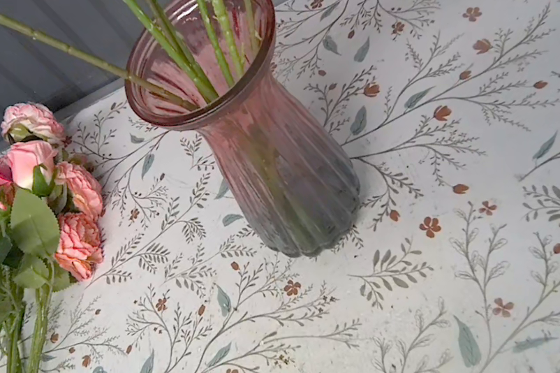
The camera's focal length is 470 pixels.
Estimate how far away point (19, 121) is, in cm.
58.6
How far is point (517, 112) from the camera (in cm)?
40.2
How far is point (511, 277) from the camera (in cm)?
35.2
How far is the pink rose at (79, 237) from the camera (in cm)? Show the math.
Physical span ≈ 6.8 cm
Opposite edges: (79, 213), (79, 279)
Span in pixels = 279 − 213 = 66 px
Depth = focal length × physical span / span in pixels = 470 × 6.8 / 66 = 48.4 cm
